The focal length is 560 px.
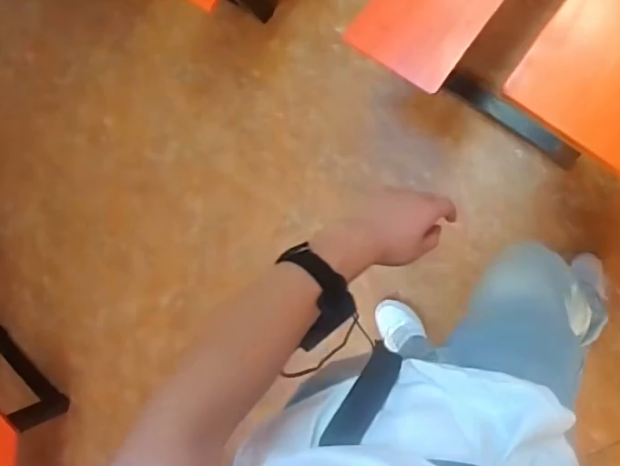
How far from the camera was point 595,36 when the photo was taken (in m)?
0.60

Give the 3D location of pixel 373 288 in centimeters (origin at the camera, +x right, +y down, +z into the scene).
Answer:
(17.2, 14.8, 149.6)

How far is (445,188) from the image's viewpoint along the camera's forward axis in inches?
57.27

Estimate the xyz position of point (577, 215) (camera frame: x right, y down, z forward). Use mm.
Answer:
(680, -47, 1309)

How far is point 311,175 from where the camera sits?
5.152ft

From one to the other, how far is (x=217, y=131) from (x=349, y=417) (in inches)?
51.98

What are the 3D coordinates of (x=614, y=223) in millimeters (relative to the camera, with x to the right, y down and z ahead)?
(746, -27, 1230)

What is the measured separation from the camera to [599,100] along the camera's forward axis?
597 millimetres

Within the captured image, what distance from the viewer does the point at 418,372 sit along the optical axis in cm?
49.9

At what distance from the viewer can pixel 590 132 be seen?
0.60m

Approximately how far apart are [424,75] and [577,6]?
0.46m

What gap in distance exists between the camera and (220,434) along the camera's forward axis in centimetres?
37.4

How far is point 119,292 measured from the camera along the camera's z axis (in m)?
1.72

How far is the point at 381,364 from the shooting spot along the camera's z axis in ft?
1.61
